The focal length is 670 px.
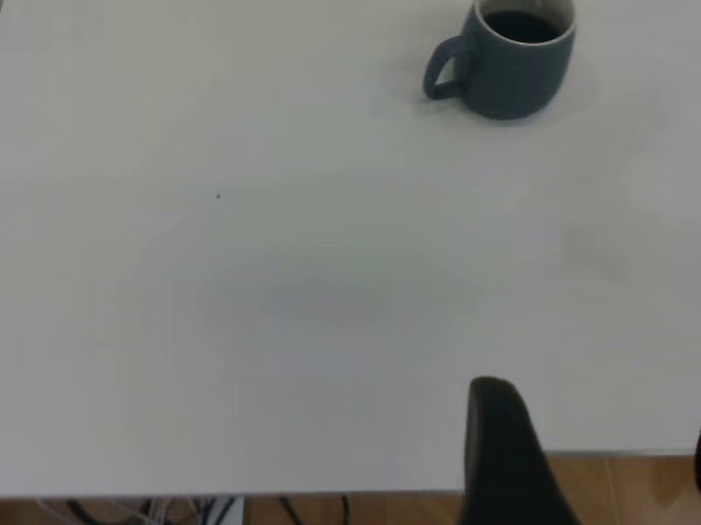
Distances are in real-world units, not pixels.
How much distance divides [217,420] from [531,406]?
0.735 ft

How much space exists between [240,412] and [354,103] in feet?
0.94

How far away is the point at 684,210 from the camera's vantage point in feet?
1.81

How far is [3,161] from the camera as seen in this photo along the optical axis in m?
0.56

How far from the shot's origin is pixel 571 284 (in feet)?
1.71

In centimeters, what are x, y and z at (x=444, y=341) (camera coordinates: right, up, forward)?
(6.5, -5.4, 50.2)

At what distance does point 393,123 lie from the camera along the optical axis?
58.5cm

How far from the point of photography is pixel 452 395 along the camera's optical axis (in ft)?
1.59

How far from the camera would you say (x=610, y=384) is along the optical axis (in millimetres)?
490

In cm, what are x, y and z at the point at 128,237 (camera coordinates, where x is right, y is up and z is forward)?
(-18.2, 2.6, 53.5)

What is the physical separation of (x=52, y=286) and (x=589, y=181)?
1.435 feet

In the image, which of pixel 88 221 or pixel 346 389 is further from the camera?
pixel 88 221

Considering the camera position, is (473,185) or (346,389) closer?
(346,389)

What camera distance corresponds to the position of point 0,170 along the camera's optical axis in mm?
560

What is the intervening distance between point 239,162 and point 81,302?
0.17 meters

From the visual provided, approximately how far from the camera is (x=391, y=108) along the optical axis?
59.1cm

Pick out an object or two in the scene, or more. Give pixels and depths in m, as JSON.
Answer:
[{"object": "cup", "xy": [510, 66], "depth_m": 0.522}]

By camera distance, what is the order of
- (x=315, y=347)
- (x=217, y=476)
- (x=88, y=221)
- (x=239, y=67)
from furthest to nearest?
1. (x=239, y=67)
2. (x=88, y=221)
3. (x=315, y=347)
4. (x=217, y=476)
